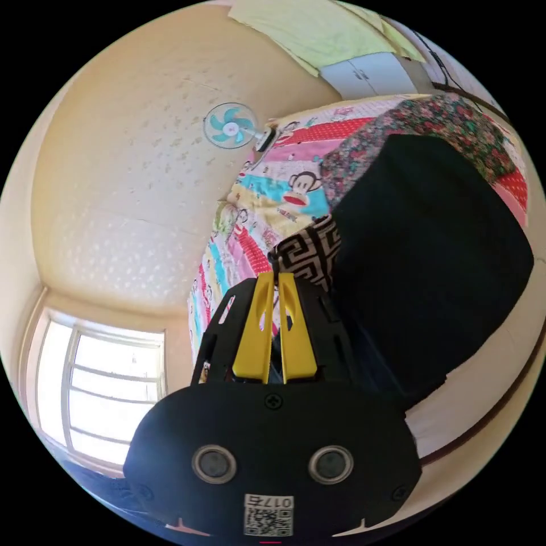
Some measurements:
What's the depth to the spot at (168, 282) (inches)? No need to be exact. 63 in
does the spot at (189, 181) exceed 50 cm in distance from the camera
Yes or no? yes
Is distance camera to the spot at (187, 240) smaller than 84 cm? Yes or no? no
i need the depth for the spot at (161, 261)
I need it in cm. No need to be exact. 141 cm
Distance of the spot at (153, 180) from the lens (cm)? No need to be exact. 91 cm
